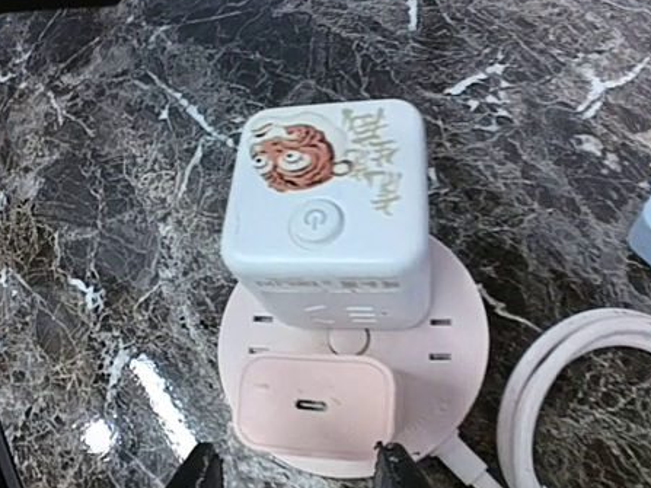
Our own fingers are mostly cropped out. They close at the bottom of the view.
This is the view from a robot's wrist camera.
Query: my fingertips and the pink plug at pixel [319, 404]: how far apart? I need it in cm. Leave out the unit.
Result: 3.0
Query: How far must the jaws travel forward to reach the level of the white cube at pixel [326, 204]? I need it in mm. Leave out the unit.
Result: 57
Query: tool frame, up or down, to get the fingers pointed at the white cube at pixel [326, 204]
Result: up
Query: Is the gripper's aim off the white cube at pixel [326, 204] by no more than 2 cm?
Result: No
